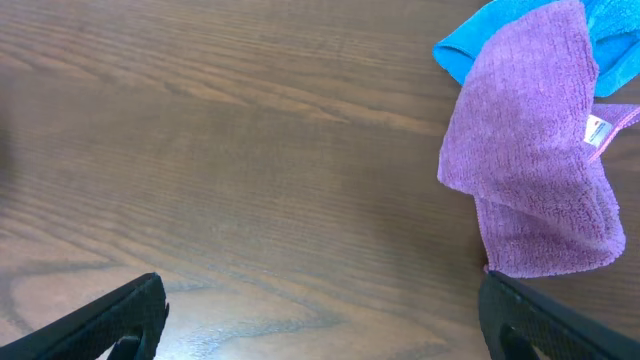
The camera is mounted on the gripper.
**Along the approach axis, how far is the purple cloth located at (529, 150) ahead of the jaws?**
169 millimetres.

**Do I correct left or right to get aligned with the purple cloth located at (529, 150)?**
Right.

